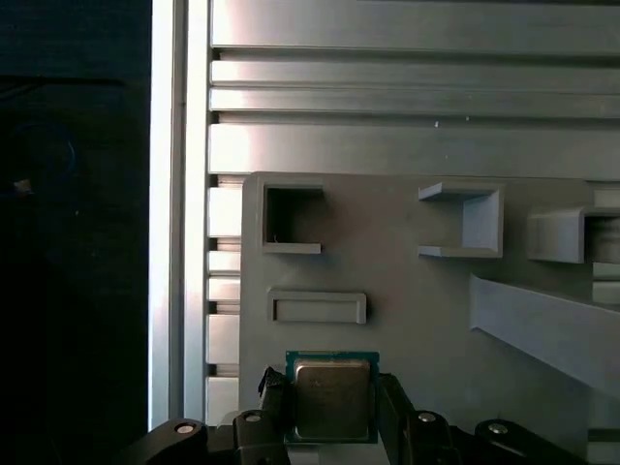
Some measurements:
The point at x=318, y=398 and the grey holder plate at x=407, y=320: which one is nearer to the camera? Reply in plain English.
In the comparison between the point at x=318, y=398 and the grey holder plate at x=407, y=320, the closer to the camera is the point at x=318, y=398.
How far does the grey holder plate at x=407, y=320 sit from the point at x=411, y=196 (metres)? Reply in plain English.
Between the point at x=411, y=196 and the grey holder plate at x=407, y=320, the distance is 0.076 metres.
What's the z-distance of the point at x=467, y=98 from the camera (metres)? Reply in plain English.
The point at x=467, y=98 sits 0.242 metres from the camera.
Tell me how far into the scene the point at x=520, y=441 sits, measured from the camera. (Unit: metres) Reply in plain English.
Along the camera's viewing axis, the point at x=520, y=441 is 0.098 metres out.
